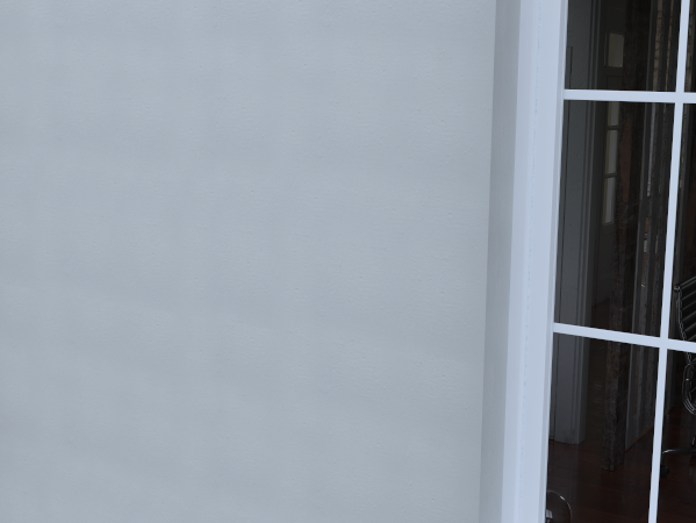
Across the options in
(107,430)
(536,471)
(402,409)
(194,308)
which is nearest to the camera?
(536,471)

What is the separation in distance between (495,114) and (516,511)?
97cm

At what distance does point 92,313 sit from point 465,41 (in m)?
1.60

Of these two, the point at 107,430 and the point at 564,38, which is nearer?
the point at 564,38

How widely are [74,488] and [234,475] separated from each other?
0.72 m

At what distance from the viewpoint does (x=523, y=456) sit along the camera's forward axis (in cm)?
248

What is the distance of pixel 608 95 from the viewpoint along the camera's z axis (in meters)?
2.26

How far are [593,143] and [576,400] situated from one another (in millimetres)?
1424

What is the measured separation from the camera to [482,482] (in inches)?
94.7

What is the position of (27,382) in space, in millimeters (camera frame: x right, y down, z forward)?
(-1099, 419, 3666)

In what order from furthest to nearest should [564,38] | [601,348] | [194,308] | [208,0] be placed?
[601,348], [194,308], [208,0], [564,38]

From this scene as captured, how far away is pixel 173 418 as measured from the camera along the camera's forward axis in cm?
330

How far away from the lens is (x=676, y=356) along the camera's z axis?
20.5 feet

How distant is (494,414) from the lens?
95.3 inches

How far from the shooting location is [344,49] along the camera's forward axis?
275 centimetres

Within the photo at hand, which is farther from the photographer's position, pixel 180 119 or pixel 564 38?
pixel 180 119

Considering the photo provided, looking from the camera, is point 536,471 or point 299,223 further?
point 299,223

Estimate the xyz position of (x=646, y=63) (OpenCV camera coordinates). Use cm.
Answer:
(149, -99, 503)

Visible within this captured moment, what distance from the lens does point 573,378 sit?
5.61 meters

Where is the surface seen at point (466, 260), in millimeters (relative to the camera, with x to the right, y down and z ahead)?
(305, -1, 2630)

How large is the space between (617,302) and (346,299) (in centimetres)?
265

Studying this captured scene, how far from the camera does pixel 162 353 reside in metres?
3.29

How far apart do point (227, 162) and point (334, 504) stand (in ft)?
3.41
